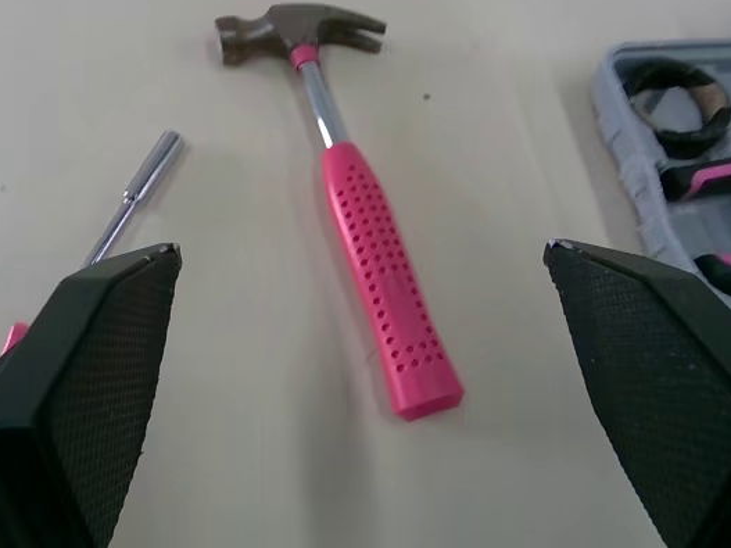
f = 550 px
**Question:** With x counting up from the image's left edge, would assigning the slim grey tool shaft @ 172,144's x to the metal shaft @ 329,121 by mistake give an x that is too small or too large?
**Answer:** too small

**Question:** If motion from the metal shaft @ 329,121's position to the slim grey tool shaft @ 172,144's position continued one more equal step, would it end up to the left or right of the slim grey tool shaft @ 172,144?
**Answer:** left

